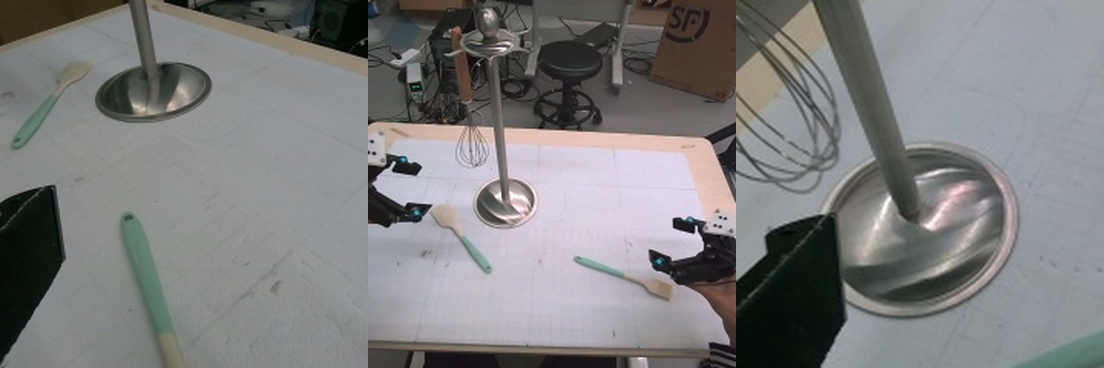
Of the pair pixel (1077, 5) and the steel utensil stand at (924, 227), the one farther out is pixel (1077, 5).
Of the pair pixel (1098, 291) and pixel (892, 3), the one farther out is pixel (892, 3).
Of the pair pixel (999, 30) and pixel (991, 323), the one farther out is pixel (999, 30).
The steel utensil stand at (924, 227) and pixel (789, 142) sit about 15.6 centimetres from each other.
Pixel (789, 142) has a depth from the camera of 43.9 centimetres.
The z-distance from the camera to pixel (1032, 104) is 41.3 centimetres.
